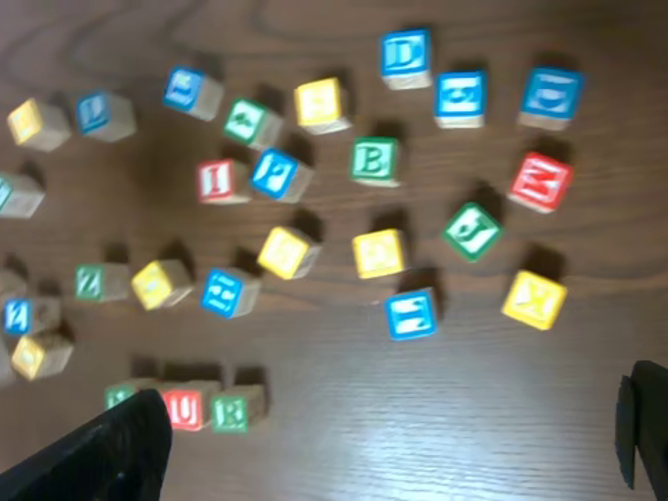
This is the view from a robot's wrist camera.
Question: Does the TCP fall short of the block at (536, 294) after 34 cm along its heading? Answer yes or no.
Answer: no

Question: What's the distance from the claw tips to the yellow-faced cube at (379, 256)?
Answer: The yellow-faced cube at (379, 256) is 22.5 cm away.

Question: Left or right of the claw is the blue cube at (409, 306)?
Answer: The answer is right.

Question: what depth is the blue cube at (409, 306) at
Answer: Maybe 31.2 cm.

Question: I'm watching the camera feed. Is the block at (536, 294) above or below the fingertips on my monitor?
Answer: In the picture, the block at (536, 294) is above the fingertips.

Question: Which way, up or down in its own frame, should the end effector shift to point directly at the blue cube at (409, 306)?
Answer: It's down.

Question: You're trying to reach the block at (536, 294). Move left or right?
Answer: It's right for the block at (536, 294).

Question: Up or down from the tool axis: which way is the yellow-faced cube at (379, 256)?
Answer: You'd move down.

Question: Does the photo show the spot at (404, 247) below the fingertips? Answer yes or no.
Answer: No.

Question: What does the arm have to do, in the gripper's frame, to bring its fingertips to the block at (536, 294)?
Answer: You'd move 9.8 cm to the right, 7.6 cm down and 18.1 cm forward.

